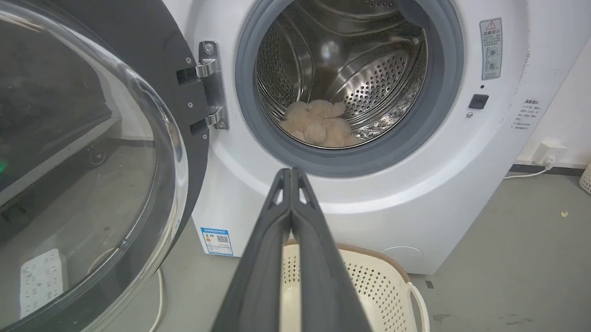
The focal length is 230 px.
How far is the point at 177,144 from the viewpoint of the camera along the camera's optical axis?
0.708ft

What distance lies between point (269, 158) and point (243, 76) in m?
0.16

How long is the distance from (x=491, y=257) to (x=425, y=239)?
1.161 feet

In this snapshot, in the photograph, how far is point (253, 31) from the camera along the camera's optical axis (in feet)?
1.03

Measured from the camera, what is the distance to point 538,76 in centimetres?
28.7

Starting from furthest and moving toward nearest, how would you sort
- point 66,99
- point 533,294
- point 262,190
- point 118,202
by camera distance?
point 533,294
point 262,190
point 118,202
point 66,99

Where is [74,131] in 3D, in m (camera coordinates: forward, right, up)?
(0.211, -0.209, 0.027)

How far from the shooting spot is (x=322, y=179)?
0.45 metres

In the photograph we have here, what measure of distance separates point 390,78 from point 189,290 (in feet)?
2.68

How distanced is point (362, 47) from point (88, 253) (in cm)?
73.3

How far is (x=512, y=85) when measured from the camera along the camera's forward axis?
0.30 m

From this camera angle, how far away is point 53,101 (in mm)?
186

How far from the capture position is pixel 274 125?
0.45 metres

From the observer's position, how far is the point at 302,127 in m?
0.57

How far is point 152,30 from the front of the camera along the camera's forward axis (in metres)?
0.24

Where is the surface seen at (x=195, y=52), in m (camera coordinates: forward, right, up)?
(0.335, -0.143, 0.161)

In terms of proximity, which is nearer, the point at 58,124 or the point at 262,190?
the point at 58,124

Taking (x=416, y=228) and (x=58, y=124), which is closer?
(x=58, y=124)

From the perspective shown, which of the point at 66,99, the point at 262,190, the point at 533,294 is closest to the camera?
the point at 66,99

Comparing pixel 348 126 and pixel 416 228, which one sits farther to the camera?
pixel 348 126

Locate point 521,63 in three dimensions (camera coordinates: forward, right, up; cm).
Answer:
(28.6, 31.2, 13.1)

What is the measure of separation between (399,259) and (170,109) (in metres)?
0.58

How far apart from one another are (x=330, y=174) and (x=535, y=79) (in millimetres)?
334
